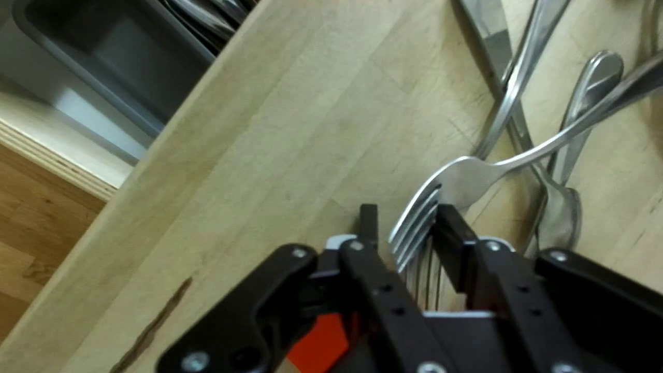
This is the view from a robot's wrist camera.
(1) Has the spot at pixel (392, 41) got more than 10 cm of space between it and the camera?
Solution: yes
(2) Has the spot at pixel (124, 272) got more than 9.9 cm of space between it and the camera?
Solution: yes
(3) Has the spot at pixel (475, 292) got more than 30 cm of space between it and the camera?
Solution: no
